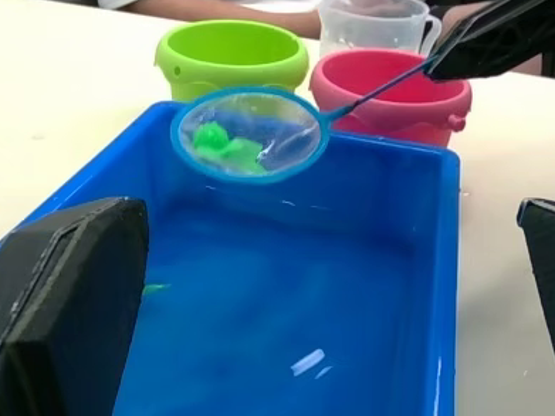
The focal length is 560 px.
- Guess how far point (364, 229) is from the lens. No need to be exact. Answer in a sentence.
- Point (364, 229) sits about 347 mm away.
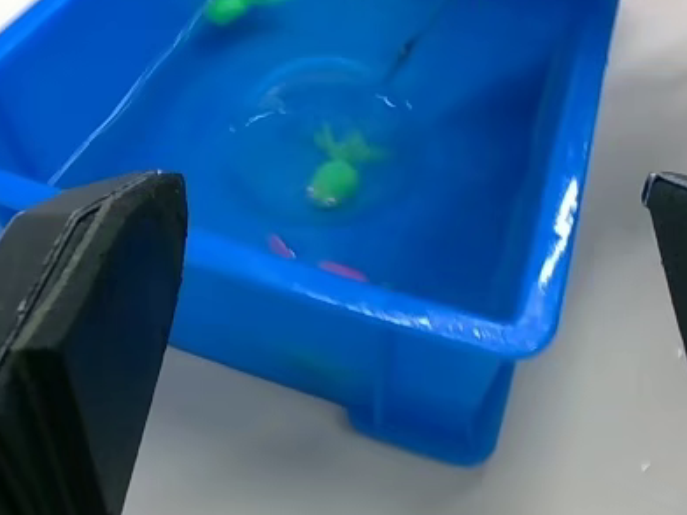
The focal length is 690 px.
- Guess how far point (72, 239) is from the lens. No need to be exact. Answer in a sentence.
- Point (72, 239) sits about 70 mm away.
